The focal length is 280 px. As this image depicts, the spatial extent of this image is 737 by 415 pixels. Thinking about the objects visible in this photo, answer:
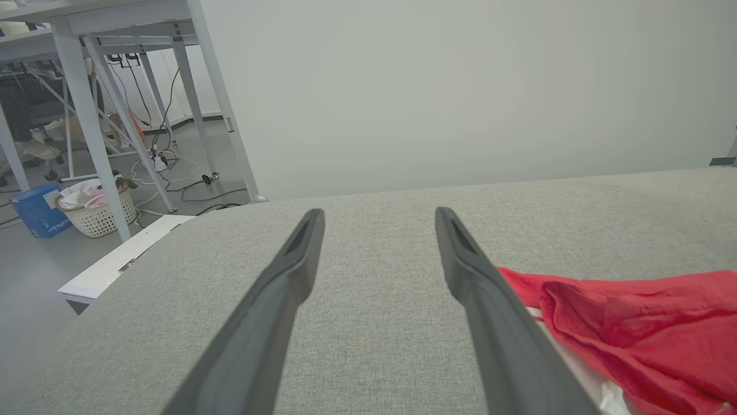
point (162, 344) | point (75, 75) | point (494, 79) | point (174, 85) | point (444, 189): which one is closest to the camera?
point (162, 344)

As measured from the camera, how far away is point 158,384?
0.220 m

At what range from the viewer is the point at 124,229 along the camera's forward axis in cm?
98.6

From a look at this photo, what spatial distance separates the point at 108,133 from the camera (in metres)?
2.189

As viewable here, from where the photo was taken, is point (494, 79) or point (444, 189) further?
point (494, 79)

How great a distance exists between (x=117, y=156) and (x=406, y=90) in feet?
8.842

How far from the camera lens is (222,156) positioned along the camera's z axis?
75.76 inches

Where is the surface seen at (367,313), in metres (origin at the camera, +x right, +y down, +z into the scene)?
(0.000, 0.106, 0.256)

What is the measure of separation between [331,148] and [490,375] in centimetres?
64.9

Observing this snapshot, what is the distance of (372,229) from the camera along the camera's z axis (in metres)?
0.367

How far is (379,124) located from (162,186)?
3.801ft

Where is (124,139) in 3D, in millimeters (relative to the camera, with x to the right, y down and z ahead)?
(-2033, -491, 2261)

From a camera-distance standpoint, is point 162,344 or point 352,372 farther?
point 162,344

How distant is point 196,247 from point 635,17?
0.864 meters

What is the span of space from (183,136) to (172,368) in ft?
9.217

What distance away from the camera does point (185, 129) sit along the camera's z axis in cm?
273.0

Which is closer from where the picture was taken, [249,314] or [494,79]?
[249,314]

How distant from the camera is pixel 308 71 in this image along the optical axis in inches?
23.42

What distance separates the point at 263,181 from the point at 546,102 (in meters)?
0.699

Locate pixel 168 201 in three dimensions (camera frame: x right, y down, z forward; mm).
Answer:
(-934, 16, 1288)

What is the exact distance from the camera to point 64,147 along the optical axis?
2.005 m

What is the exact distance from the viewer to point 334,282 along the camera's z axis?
29.2cm

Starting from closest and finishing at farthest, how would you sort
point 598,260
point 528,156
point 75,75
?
1. point 598,260
2. point 528,156
3. point 75,75
